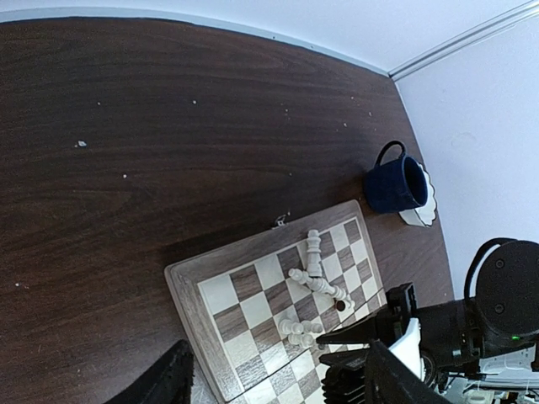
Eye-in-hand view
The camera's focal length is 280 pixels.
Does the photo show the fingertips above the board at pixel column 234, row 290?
No.
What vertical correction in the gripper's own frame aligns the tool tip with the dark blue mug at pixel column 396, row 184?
Move the gripper 5 cm down.
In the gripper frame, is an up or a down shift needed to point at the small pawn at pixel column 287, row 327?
Shift down.
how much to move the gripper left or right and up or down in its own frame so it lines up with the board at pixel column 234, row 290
Shift 4 cm left and 9 cm down.
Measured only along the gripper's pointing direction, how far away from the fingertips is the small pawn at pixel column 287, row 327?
Around 15 cm forward.
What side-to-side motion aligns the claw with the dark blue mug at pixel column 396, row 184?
About 18 cm right, I think.
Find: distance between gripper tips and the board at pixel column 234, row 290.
About 18 cm.
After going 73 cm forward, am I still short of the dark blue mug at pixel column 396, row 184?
no
